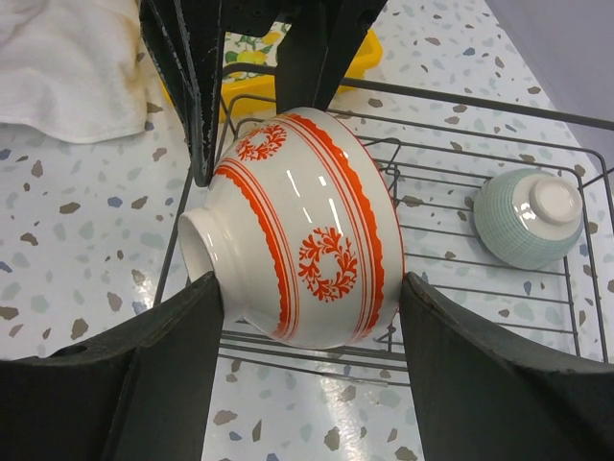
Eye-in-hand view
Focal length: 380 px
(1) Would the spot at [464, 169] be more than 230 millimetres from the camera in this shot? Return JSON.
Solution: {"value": true}
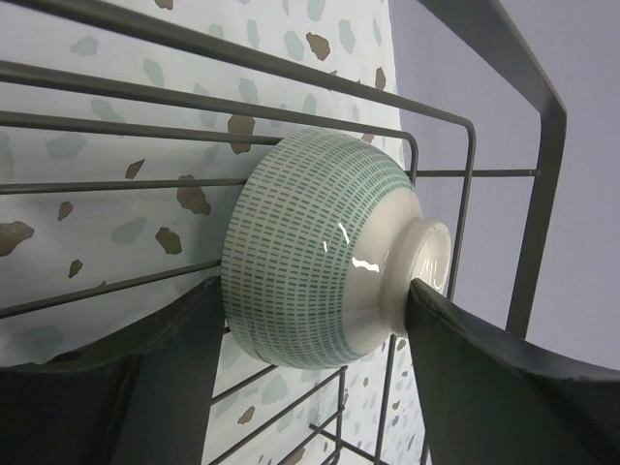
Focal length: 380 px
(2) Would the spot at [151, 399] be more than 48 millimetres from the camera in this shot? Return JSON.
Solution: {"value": true}
